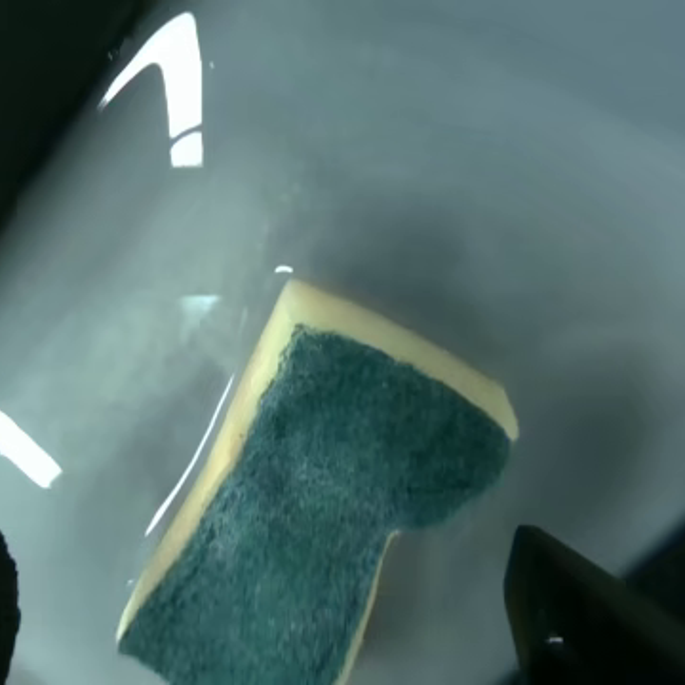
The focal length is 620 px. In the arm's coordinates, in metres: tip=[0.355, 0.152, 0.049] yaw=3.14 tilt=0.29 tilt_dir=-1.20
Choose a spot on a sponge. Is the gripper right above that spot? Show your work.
Sponge: at (368, 430)
Going straight down, the gripper lands at: (273, 482)
Error right in the picture ≈ 0.018 m
Error up in the picture ≈ 0.012 m
Picture right, in the arm's axes = (cos(yaw), sin(yaw)) = (cos(3.14), sin(3.14)) = (-1.000, 0.002)
Picture up, in the arm's axes = (-sin(yaw), cos(yaw)) = (-0.002, -1.000)
Move = error right × picture right + error up × picture up = 0.018 × (-1.000, 0.002) + 0.012 × (-0.002, -1.000) = (-0.018, -0.012) m
Goal = tip + move = (0.355, 0.152) + (-0.018, -0.012) = (0.337, 0.140) m
Length of the move = √((-0.018)² + (-0.012)²) = 0.022 m
Lined up (within 0.02 m)? 0.022 ≥ 0.02, so no
